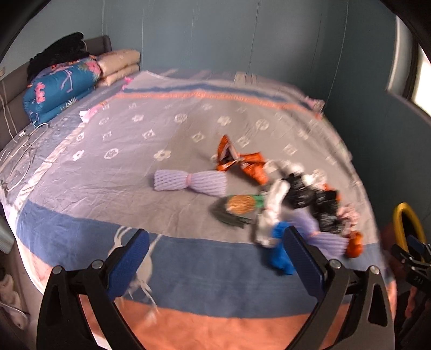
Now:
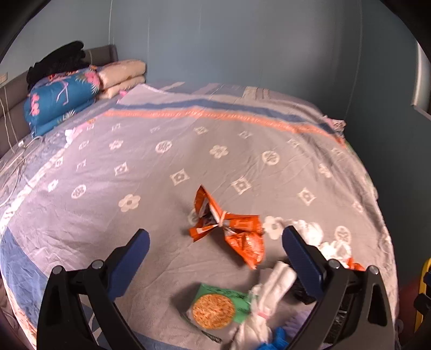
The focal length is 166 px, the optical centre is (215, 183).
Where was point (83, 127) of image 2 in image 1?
[98, 108]
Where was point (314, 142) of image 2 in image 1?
[295, 116]
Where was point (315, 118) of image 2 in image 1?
[296, 98]
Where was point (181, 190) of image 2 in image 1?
[201, 145]
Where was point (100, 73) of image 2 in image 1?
[99, 62]
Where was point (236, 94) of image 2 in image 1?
[229, 79]
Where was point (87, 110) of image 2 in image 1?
[89, 97]
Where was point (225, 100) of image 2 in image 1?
[222, 84]
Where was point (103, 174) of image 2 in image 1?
[132, 139]
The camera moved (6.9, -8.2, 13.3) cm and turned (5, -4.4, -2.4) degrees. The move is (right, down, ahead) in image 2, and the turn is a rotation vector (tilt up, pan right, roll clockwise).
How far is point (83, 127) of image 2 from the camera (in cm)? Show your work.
Same point in image 1: (98, 108)
Lens distortion: too large to triangulate
Depth by eye ≈ 50.3 cm
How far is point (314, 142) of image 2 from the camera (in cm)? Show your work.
Same point in image 1: (295, 116)
Lens distortion: too large to triangulate
Depth by eye ≈ 46.3 cm
